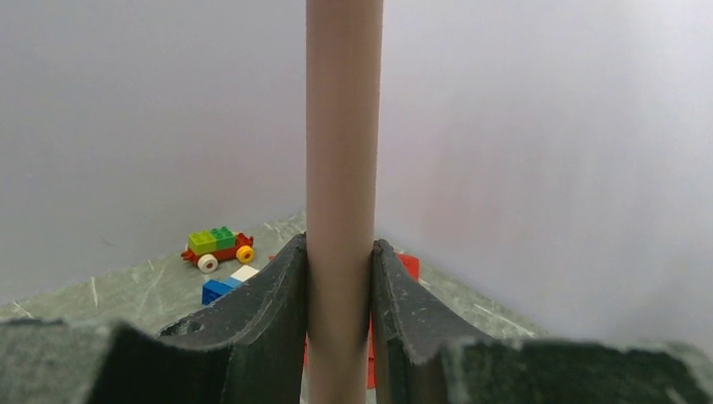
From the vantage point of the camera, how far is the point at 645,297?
0.658 meters

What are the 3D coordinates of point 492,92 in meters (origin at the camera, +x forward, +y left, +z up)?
(0.739, -0.227, 0.182)

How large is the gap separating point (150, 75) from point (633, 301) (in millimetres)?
764

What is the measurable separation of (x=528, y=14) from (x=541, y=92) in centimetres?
12.1

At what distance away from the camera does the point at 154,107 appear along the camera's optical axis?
2.013ft

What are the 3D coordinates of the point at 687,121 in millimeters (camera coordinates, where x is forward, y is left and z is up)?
(582, -438, 107)

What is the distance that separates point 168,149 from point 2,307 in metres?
0.280

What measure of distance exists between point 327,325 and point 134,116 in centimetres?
56.7

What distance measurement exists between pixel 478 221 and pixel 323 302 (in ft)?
2.337

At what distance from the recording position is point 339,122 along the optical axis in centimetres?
11.2

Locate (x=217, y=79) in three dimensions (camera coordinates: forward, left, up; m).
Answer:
(0.667, 0.207, 0.182)

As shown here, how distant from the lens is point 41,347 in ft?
0.112

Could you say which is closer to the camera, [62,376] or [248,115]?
[62,376]

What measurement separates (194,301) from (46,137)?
27.4cm

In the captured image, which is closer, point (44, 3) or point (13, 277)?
point (44, 3)

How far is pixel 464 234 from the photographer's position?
0.828m

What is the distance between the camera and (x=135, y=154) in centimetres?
61.9

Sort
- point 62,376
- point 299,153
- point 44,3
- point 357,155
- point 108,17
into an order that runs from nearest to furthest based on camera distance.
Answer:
point 62,376, point 357,155, point 44,3, point 108,17, point 299,153

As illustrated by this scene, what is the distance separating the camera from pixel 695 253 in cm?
60.8

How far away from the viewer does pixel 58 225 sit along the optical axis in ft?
1.897

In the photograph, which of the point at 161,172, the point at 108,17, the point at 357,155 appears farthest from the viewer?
the point at 161,172

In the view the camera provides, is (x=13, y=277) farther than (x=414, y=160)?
No

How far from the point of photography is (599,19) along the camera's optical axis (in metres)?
0.621
